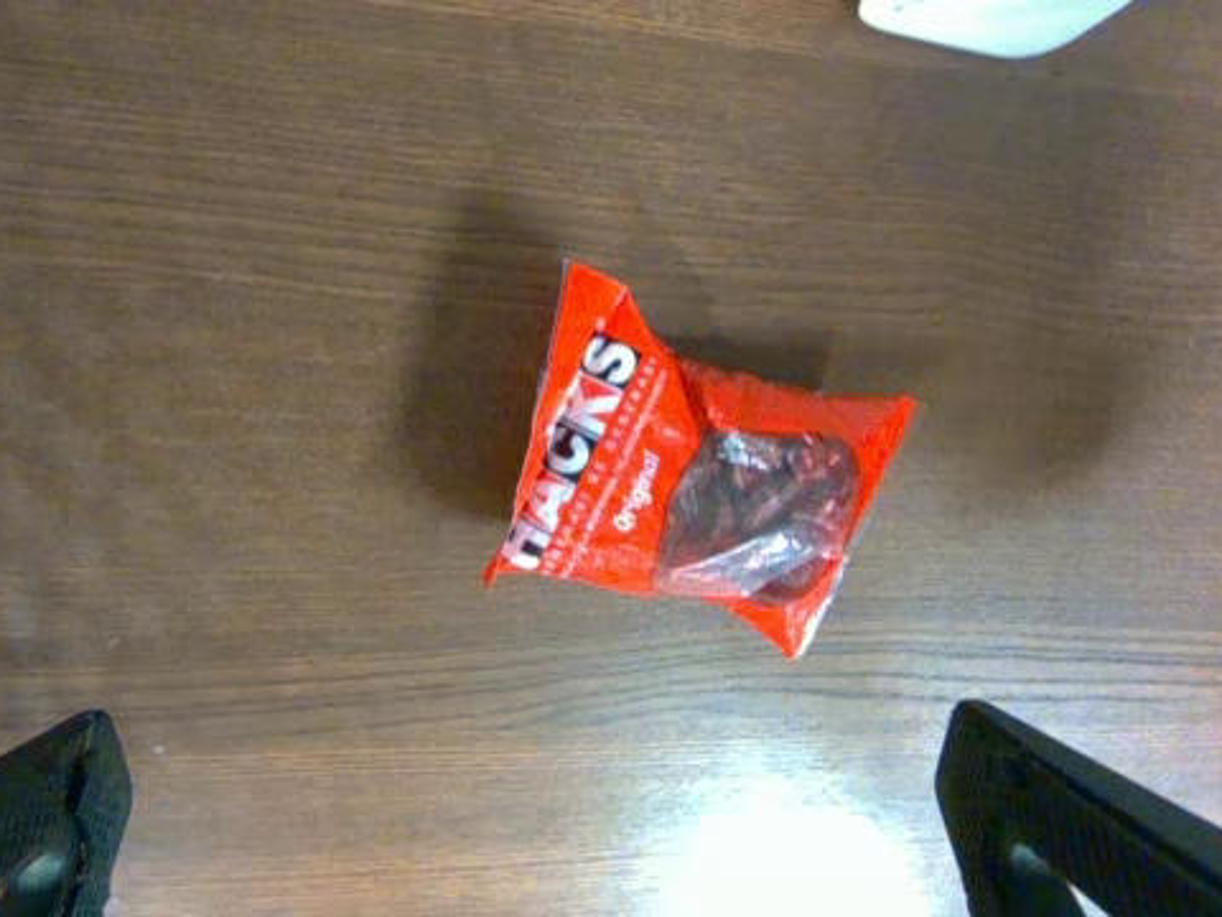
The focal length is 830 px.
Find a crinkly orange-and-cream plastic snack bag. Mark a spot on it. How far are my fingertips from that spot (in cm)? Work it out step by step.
Where the fingertips would meet: pixel (532, 753), depth: about 9.5 cm
Crinkly orange-and-cream plastic snack bag: pixel (703, 469), depth: about 30.4 cm
Ahead = object depth - fingertip depth = 30.4 - 9.5 = 20.9 cm
Right of the fingertips: about 6.1 cm
Down from the fingertips: about -3.0 cm
Straight-line distance = sqrt(ahead^2 + right^2 + down^2) = sqrt(20.9^2 + 6.1^2 + (-3.0)^2) = 22.0 cm
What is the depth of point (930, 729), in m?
0.376
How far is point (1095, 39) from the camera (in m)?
0.350
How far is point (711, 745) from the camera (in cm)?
35.7
